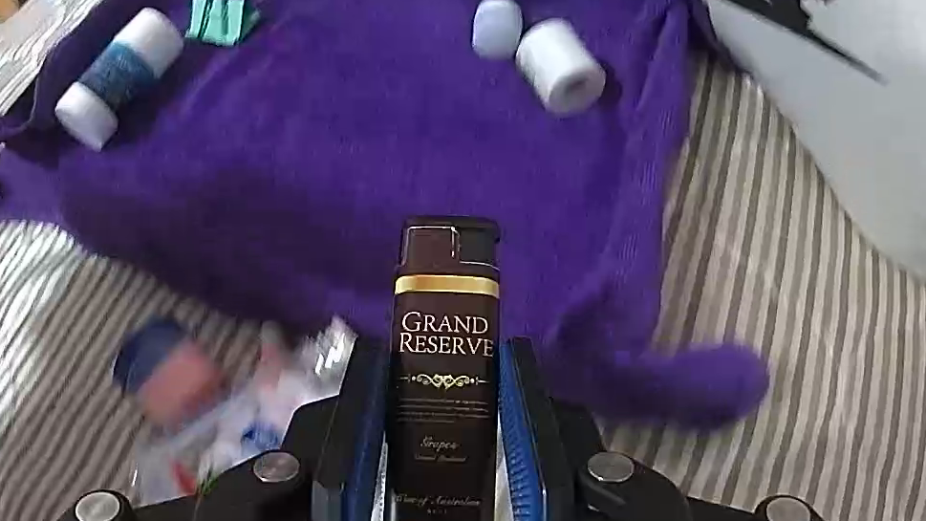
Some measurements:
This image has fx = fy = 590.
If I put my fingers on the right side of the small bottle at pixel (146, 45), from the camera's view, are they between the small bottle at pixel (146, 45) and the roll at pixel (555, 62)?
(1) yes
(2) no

1

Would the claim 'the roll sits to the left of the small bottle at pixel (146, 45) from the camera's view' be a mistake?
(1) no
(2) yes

2

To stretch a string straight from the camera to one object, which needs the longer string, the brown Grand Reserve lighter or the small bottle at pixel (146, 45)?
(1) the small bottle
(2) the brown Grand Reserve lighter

1

